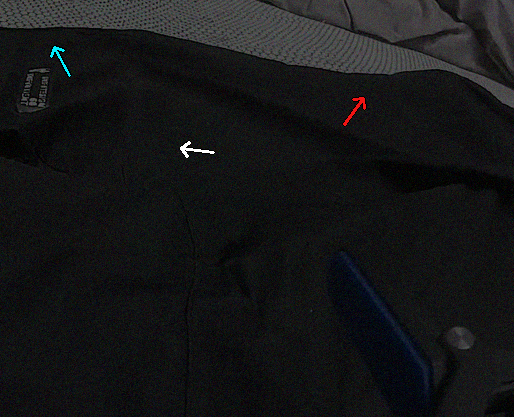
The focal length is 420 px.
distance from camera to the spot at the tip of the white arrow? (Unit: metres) roughly 0.289 metres
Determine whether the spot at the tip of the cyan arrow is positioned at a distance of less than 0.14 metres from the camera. nope
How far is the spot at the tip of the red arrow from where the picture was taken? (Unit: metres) roughly 0.433 metres
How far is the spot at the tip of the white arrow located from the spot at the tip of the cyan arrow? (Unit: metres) roughly 0.177 metres
